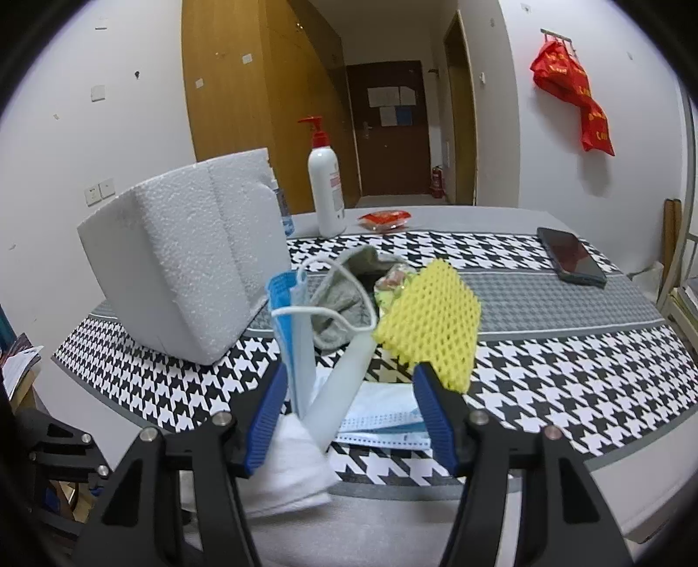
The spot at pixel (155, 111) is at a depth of 92.6 cm.
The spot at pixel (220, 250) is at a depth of 20.9 cm.
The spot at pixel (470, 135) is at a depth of 212.9 cm.
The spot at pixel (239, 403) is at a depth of 8.2 cm.
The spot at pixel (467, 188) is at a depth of 246.4 cm.
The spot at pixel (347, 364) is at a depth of 18.8 cm.
